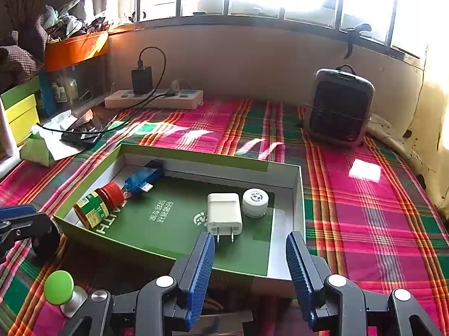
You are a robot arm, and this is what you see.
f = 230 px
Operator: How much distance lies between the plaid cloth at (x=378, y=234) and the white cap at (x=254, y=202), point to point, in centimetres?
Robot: 15.5 centimeters
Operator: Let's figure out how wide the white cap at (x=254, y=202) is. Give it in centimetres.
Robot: 2.6 centimeters
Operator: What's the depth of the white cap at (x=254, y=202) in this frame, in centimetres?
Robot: 23.0 centimeters
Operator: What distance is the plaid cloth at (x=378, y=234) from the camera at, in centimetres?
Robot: 23.1 centimeters
